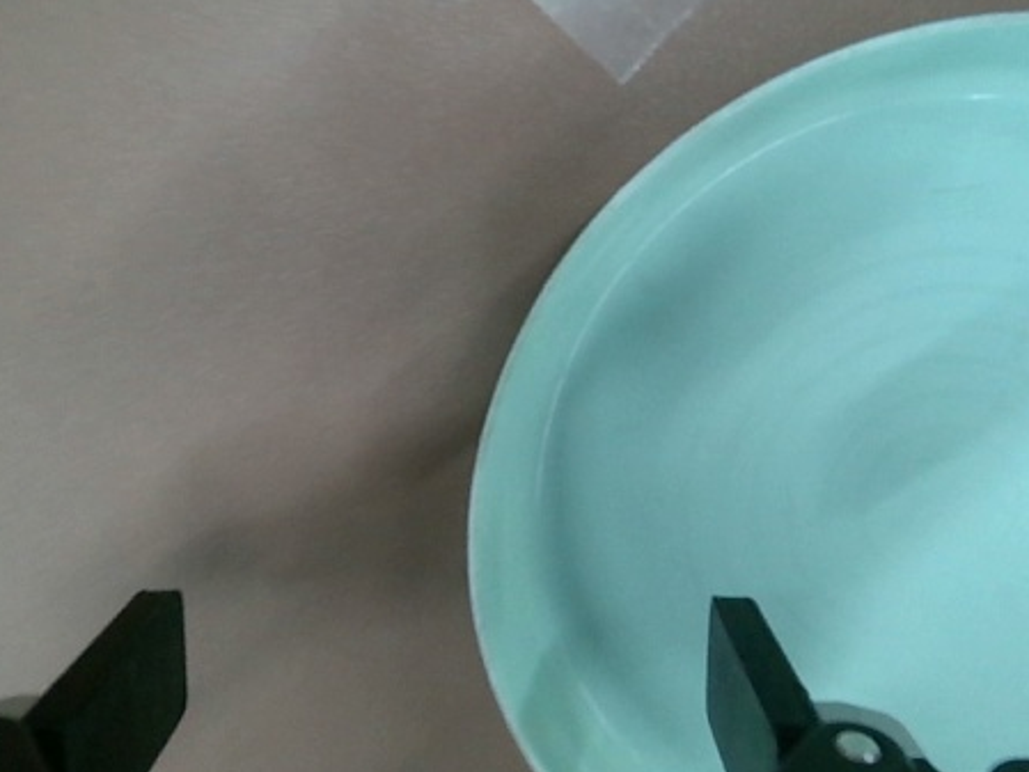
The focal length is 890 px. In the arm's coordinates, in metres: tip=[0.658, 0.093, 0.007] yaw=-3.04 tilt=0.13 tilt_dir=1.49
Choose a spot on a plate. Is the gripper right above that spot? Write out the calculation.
Plate: pixel (876, 372)
Where the gripper would land: (454, 573)
Error right in the image ≈ 0.082 m
Error up in the image ≈ 0.041 m
Image right, in the arm's axes = (cos(yaw), sin(yaw)) = (cos(-3.04), sin(-3.04)) = (-0.995, -0.101)
Image up, in the arm's axes = (-sin(yaw), cos(yaw)) = (0.101, -0.995)
Move = error right × image right + error up × image up = 0.082 × (-0.995, -0.101) + 0.041 × (0.101, -0.995) = (-0.077, -0.049) m
Target = tip + move = (0.658, 0.093) + (-0.077, -0.049) = (0.581, 0.044) m
Distance to move = √((-0.077)² + (-0.049)²) = 0.091 m
Lined up (within 0.02 m)? 0.091 ≥ 0.02, so no
